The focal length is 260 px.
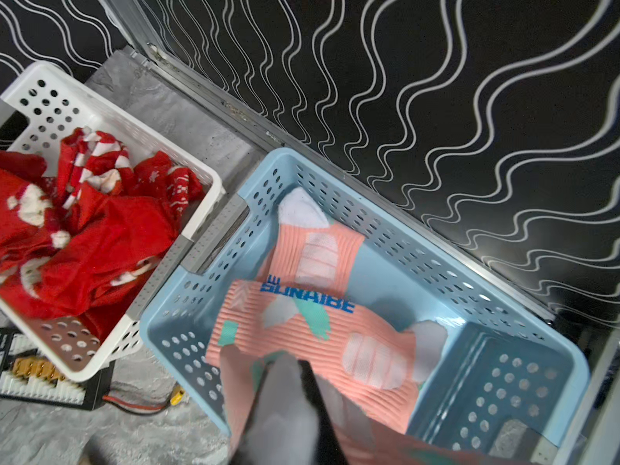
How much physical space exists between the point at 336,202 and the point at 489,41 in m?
0.162

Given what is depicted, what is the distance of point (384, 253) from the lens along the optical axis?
29.7 cm

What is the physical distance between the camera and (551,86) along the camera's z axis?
0.453 feet

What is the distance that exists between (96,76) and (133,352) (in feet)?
1.303

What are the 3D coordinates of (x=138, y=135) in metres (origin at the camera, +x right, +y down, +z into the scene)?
(-0.211, -0.111, 0.304)

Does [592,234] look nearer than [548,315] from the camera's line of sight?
Yes

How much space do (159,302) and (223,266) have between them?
7.4cm

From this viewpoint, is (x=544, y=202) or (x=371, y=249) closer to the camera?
(x=544, y=202)

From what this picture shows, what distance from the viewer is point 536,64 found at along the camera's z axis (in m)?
0.134

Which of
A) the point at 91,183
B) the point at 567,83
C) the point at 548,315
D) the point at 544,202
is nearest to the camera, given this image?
the point at 567,83

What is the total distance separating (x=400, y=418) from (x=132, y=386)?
285 millimetres

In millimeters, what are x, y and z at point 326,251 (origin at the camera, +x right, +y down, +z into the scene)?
(16, 19, 284)

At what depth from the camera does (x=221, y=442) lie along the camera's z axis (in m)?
0.271

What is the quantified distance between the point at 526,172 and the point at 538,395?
168 mm

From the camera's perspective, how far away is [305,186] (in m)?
0.289

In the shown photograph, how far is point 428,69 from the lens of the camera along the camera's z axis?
16.8cm

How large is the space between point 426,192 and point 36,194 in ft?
1.311

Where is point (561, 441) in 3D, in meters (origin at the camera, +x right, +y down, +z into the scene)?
(0.179, 0.139, 0.204)

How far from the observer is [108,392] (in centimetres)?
28.1

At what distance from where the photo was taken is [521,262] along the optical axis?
0.947 feet

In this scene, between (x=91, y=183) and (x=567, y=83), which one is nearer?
(x=567, y=83)

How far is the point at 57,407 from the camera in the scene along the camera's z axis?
0.278m

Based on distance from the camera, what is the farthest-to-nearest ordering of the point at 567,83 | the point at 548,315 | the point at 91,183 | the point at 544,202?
the point at 548,315 > the point at 91,183 > the point at 544,202 > the point at 567,83
